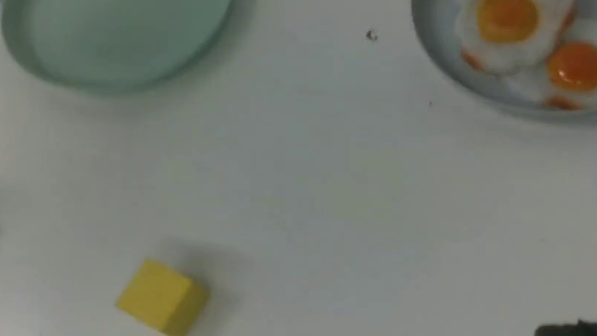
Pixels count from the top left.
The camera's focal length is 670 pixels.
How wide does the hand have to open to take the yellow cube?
45 mm.
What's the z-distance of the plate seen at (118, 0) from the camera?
532 mm.
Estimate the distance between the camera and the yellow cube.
392 mm.
